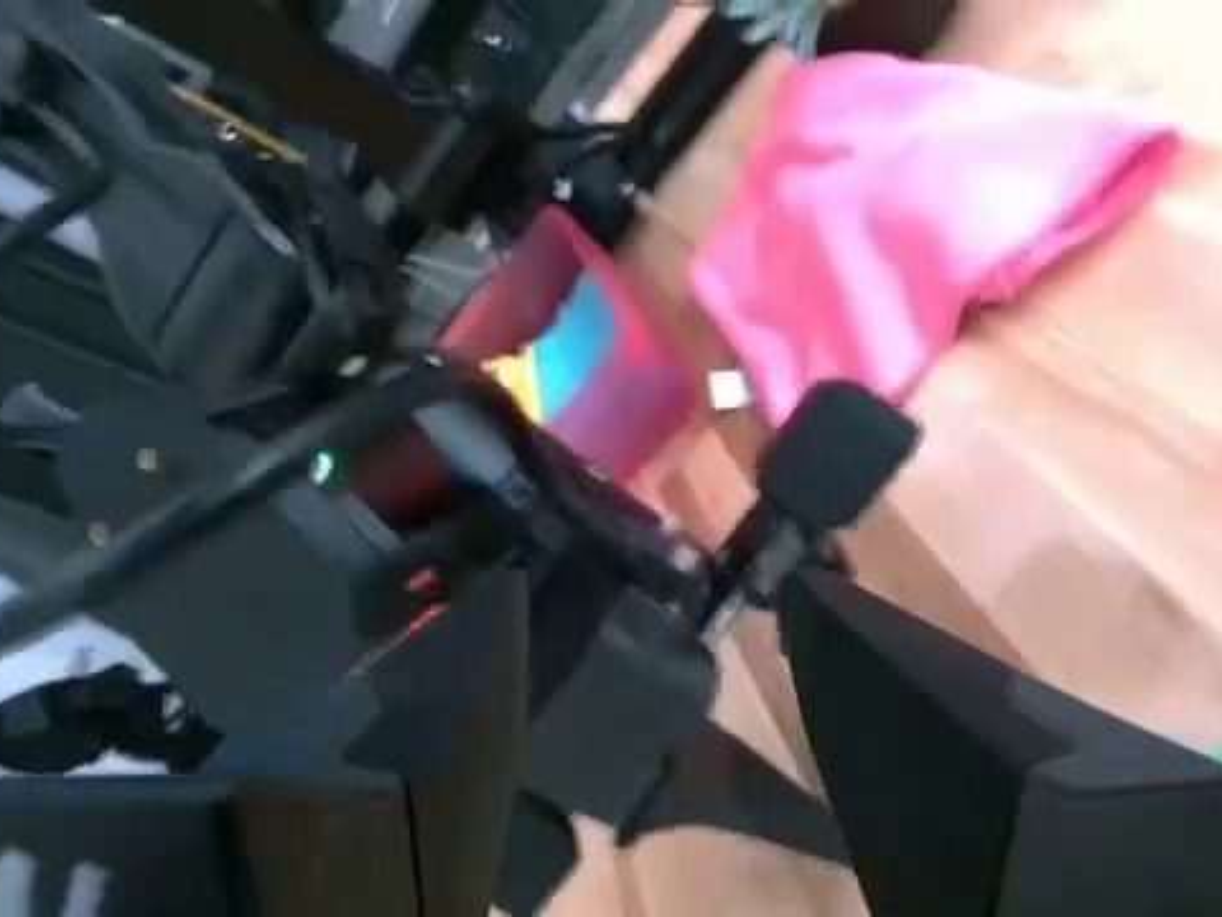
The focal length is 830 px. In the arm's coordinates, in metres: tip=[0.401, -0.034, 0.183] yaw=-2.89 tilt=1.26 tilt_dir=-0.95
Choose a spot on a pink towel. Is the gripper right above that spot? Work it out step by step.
Pink towel: pixel (938, 174)
Where the gripper would land: (1205, 883)
Gap right in the picture ≈ 0.031 m (as if seen from straight overhead; perspective puts the point's pixel left of the landing spot)
Gap up in the picture ≈ 0.253 m
Picture right, in the arm's axes = (cos(yaw), sin(yaw)) = (cos(-2.89), sin(-2.89)) = (-0.969, -0.249)
Picture up, in the arm's axes = (-sin(yaw), cos(yaw)) = (0.249, -0.969)
Move = gap right × picture right + gap up × picture up = 0.031 × (-0.969, -0.249) + 0.253 × (0.249, -0.969) = (0.033, -0.253) m
New position = tip + move = (0.401, -0.034) + (0.033, -0.253) = (0.434, -0.287) m
Distance to move = √(0.033² + (-0.253)²) = 0.255 m
Lined up (within 0.02 m)? 0.255 ≥ 0.02, so no
